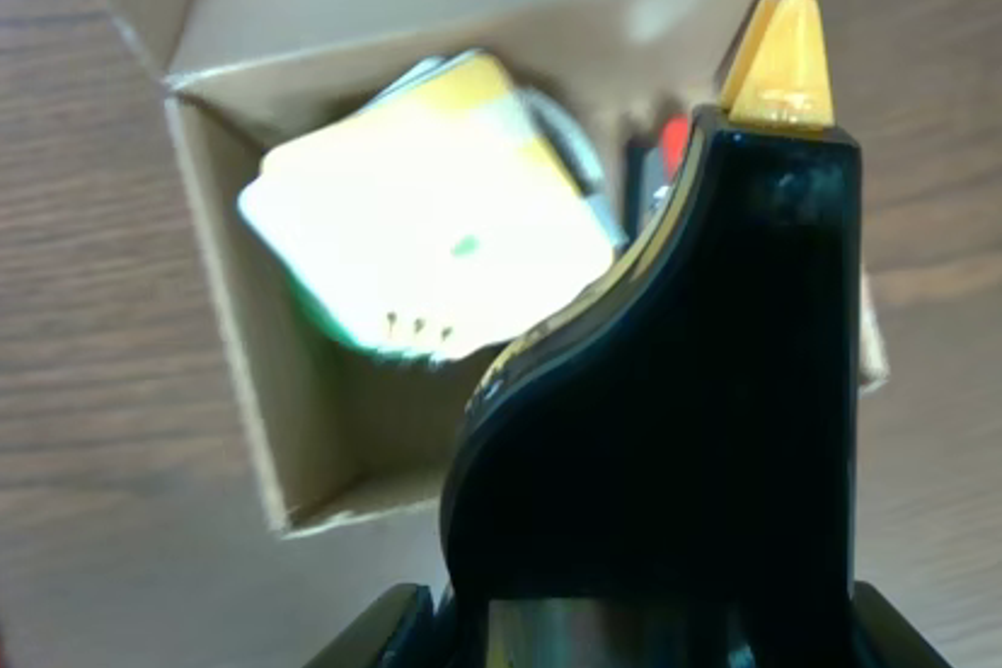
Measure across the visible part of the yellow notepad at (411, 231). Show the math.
Real size ≈ 8.2 cm
Endpoints: (313, 294), (548, 146)
Size in pixels = sqrt((548 - 313)^2 + (294 - 146)^2) = 278 px
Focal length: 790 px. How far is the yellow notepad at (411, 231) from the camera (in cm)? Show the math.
Distance = focal length * real size / size in pixels = 790 * 8.2 / 278 = 23.3 cm
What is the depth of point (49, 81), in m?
0.324
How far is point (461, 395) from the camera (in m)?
0.329
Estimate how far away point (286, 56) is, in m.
0.237
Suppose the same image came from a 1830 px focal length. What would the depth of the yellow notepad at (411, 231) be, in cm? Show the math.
Distance = focal length * real size / size in pixels = 1830 * 8.2 / 278 = 54.0 cm
